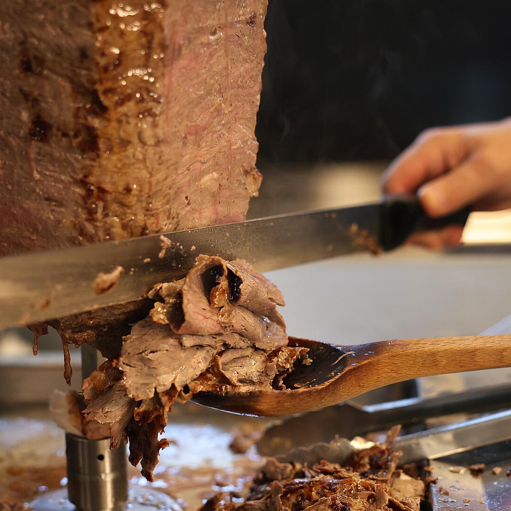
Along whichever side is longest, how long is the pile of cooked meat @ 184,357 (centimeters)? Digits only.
17.1
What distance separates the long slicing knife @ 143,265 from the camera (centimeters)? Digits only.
83.8
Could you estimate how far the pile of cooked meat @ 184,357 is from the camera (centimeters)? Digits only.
84.7
